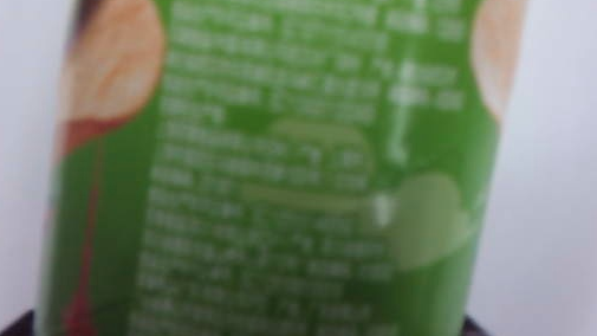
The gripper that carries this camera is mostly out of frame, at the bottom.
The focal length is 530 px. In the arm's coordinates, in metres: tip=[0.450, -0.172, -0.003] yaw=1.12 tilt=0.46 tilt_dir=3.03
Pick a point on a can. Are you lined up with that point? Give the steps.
Can: pixel (293, 52)
Spot straight below the gripper: (281, 263)
Error right in the picture: about 0.012 m
Error up in the picture: about 0.048 m
Picture right, in the arm's axes = (cos(yaw), sin(yaw)) = (cos(1.12), sin(1.12)) = (0.436, 0.900)
Picture up, in the arm's axes = (-sin(yaw), cos(yaw)) = (-0.900, 0.436)
Move = error right * picture right + error up * picture up = 0.012 * (0.436, 0.900) + 0.048 * (-0.900, 0.436) = (-0.038, 0.032) m
Target = tip + move = (0.450, -0.172) + (-0.038, 0.032) = (0.412, -0.140) m
Length of the move = sqrt((-0.038)^2 + 0.032^2) = 0.050 m
Lined up (within 0.02 m)? 0.050 >= 0.02, so no
